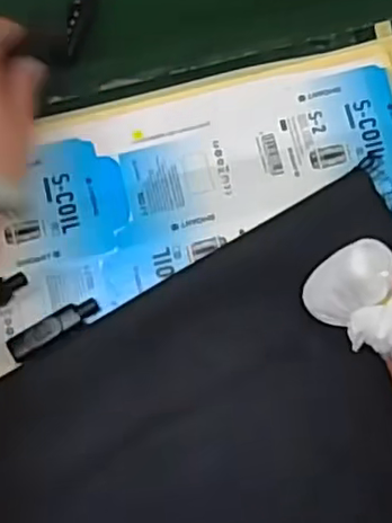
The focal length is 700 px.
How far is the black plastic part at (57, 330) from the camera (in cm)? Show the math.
Edge pixels: (10, 353), (97, 301)
Actual size ≈ 5.9 cm
Apparent size = √((97 - 10)² + (353 - 301)²) = 101 px
Distance = focal length · actual size / apparent size = 700 · 5.9 / 101 = 40.9 cm
